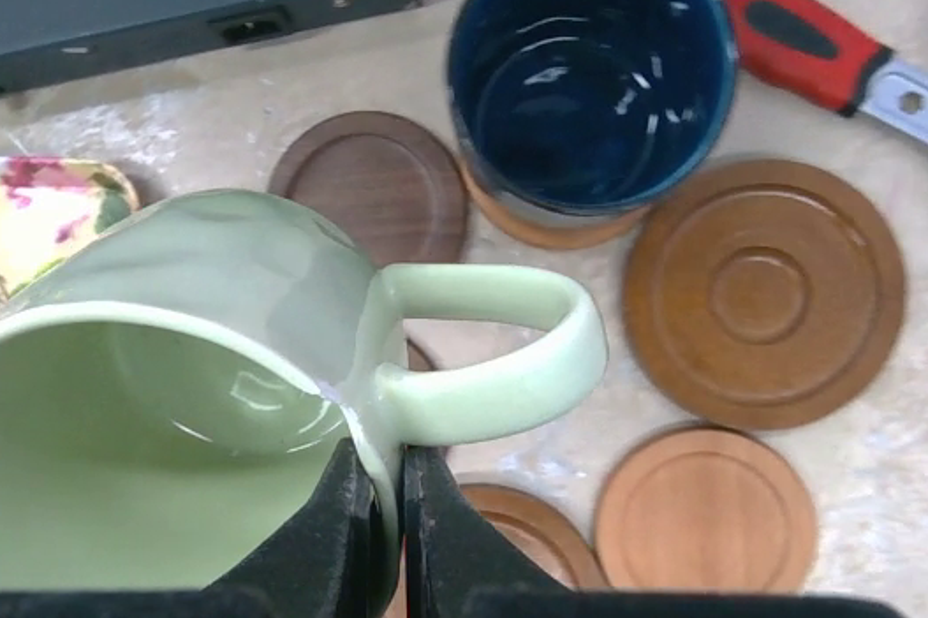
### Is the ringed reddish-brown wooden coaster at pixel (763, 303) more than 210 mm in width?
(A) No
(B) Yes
(A) No

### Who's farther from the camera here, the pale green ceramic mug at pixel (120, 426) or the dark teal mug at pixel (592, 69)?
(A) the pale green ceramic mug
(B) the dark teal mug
(B) the dark teal mug

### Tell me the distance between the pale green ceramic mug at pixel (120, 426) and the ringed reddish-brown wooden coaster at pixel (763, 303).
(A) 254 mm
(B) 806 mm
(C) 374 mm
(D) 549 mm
(A) 254 mm

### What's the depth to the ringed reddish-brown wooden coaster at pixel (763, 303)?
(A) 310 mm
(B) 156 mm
(A) 310 mm

